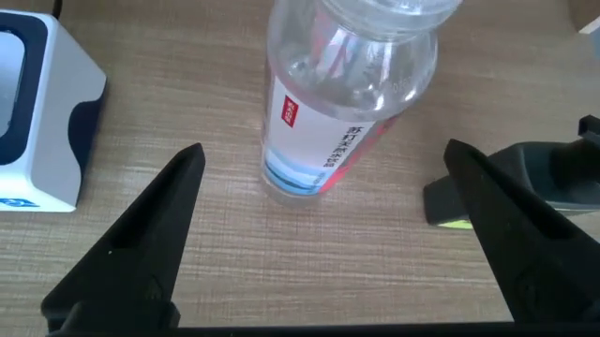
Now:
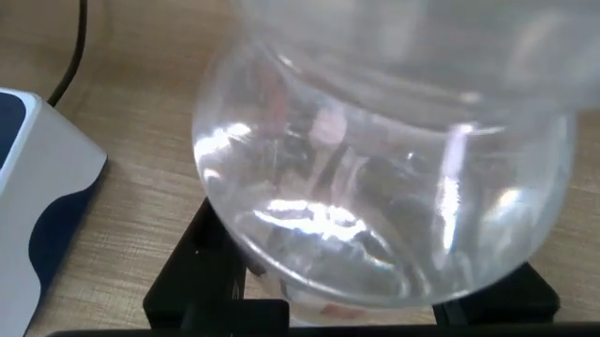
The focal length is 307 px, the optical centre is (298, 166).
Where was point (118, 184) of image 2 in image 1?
[119, 99]
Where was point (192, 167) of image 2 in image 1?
[178, 81]
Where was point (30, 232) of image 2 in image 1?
[68, 125]
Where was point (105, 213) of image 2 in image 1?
[114, 121]
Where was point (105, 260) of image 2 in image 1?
[122, 154]
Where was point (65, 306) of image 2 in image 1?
[99, 187]
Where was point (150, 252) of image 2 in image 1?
[156, 145]
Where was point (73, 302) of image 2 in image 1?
[105, 184]
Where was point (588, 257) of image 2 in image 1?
[480, 122]
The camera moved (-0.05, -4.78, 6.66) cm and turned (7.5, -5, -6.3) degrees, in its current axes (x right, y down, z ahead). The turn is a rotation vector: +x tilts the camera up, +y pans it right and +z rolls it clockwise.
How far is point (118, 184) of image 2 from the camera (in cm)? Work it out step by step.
Same point in image 1: (119, 99)
Lens distortion: small
With the camera's turn undone = (119, 99) rotated by (-7.5, 5, 6.3) degrees = (162, 126)
Shift in y = 126 - 184 = -58 px
Pixels from centre = 126 - 166 = -40 px
Depth = (focal length * move down - pixels from centre * move ahead) / shift = (307 * (-4.78) - (-40) * 6.66) / (-58) = (-1467.46 - (-266.4)) / (-58) = -1201.06 / (-58) = 20.7 cm
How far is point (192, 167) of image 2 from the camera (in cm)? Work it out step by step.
Same point in image 1: (178, 81)
Lens distortion: small
With the camera's turn undone = (178, 81) rotated by (-7.5, 5, 6.3) degrees = (218, 114)
Shift in y = 114 - 167 = -53 px
Pixels from centre = 114 - 166 = -52 px
Depth = (focal length * move down - pixels from centre * move ahead) / shift = (307 * (-4.78) - (-52) * 6.66) / (-53) = (-1467.46 - (-346.32)) / (-53) = -1121.14 / (-53) = 21.2 cm
